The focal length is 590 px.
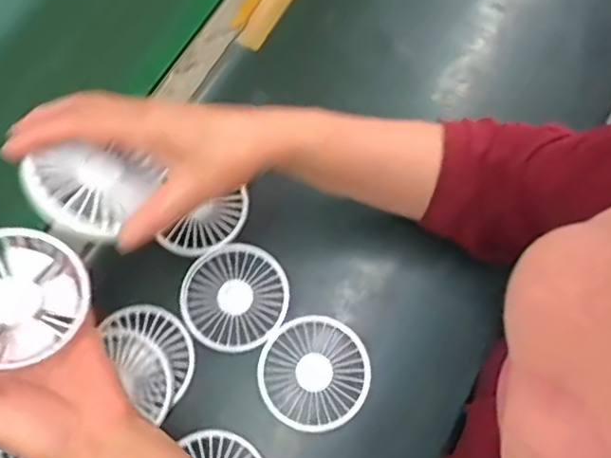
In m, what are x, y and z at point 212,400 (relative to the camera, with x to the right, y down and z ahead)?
(-0.074, 0.138, 0.473)

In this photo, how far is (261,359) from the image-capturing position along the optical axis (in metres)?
0.48

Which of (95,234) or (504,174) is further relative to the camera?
(504,174)

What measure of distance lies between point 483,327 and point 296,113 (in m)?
0.23

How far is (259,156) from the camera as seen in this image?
38.2 cm

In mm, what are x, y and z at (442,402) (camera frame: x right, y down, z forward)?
(106, 134, 456)

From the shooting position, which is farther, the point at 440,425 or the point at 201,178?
the point at 440,425

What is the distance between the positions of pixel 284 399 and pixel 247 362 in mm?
42

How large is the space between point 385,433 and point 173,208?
0.24 m

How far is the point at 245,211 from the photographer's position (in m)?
0.52

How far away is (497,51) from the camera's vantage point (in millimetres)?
574

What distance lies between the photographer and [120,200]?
0.38m

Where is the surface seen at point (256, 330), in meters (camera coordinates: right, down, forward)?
(-0.041, 0.084, 0.490)

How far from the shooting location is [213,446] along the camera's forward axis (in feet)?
1.49

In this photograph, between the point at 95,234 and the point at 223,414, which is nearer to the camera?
the point at 95,234

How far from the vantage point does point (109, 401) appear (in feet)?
1.25

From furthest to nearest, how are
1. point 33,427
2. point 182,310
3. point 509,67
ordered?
point 509,67, point 182,310, point 33,427

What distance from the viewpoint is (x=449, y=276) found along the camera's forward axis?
0.49 meters

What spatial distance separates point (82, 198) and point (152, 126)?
0.06 metres

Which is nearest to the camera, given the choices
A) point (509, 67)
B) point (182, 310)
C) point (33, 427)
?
point (33, 427)

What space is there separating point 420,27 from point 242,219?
0.27 metres

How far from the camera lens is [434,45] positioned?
581 mm

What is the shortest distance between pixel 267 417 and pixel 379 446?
0.09 meters
